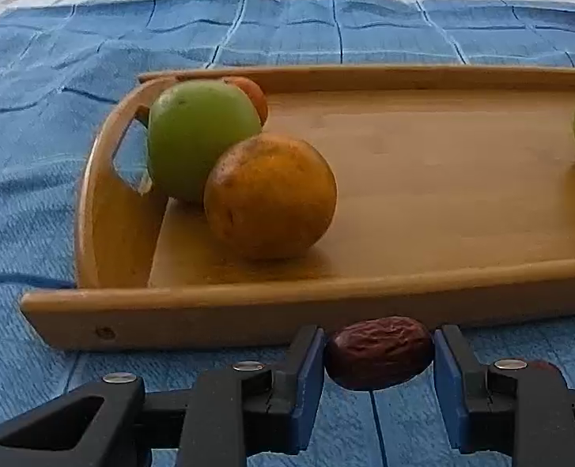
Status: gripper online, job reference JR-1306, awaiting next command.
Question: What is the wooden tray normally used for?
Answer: It is normally used for holding and carrying things such as food or drinks.

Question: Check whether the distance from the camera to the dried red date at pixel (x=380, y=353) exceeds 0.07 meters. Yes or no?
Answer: Yes.

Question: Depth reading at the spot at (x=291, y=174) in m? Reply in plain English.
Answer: 0.23 meters from the camera.

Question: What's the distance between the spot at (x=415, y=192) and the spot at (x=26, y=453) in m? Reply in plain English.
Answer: About 0.25 meters, straight-line.

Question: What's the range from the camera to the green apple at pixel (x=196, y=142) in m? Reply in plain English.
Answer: I'd say 0.26 meters.

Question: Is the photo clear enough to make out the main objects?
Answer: Yes, the main objects are easy to make out, although the image is a little soft.

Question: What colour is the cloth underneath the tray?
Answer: The cloth is blue.

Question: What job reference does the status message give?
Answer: The job reference is JR-1306.

